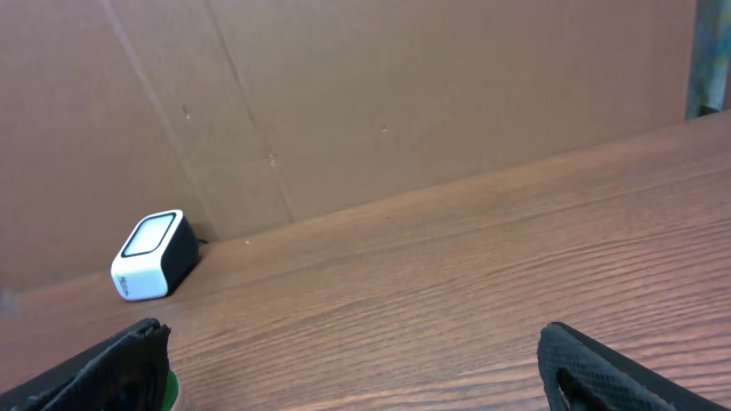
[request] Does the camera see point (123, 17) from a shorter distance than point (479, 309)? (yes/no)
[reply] no
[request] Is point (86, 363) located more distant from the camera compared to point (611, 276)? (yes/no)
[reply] no
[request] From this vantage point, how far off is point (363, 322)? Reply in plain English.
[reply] In this image, the depth of point (363, 322) is roughly 37.4cm.
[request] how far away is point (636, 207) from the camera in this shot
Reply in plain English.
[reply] The photo places point (636, 207) at a depth of 41.5cm.
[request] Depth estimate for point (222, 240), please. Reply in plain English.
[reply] By my estimate, point (222, 240) is 67.2cm from the camera.
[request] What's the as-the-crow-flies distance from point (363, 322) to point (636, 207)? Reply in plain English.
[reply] Measured in 3D, the distance from point (363, 322) to point (636, 207) is 33.2cm.
